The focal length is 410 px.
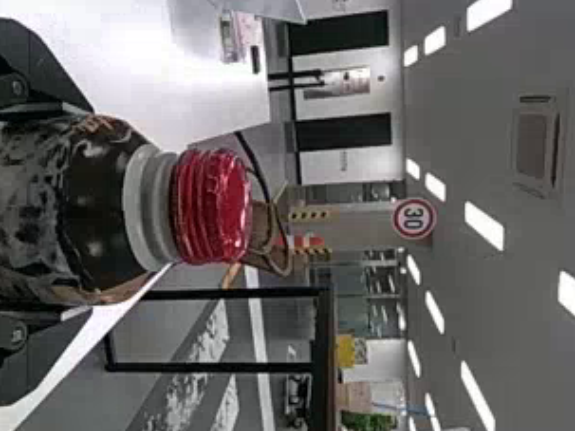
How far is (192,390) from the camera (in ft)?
8.057

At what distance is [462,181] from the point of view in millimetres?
4996

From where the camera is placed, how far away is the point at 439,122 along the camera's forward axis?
5.700 meters

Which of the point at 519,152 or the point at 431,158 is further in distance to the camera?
the point at 431,158

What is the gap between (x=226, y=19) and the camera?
1090 millimetres

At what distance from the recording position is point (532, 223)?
3.499 m

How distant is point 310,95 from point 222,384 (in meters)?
6.023

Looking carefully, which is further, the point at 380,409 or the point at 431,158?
the point at 431,158

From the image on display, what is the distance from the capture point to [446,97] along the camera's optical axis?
5376 mm

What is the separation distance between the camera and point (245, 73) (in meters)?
1.373

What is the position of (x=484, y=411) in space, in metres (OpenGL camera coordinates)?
(2.054, -2.044, -4.424)

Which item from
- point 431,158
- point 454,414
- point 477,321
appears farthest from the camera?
point 431,158

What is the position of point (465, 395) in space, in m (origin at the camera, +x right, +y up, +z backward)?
(2.067, -2.100, -4.917)

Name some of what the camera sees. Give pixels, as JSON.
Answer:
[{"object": "red-capped bottle", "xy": [209, 207]}]

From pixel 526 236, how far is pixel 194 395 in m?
2.966

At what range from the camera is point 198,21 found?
3.016 feet

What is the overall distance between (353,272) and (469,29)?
4812 millimetres

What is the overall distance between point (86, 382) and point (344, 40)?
731.6 cm
